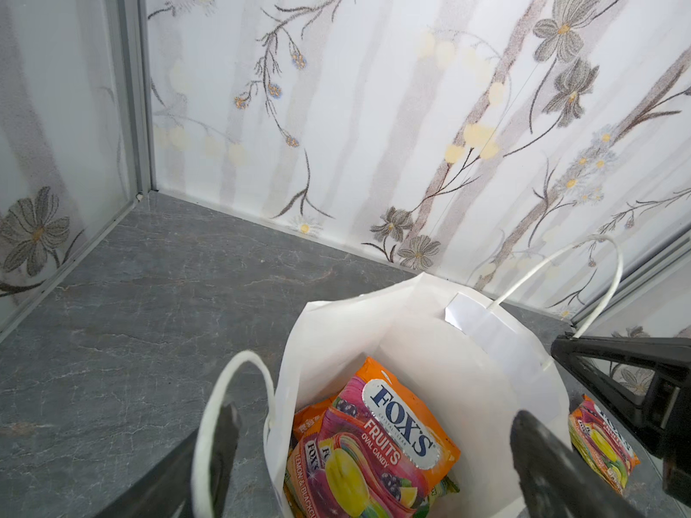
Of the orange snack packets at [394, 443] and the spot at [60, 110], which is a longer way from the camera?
spot at [60, 110]

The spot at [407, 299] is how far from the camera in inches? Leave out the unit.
11.9

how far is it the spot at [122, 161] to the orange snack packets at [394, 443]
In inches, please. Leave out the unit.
23.7

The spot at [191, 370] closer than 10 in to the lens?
No.

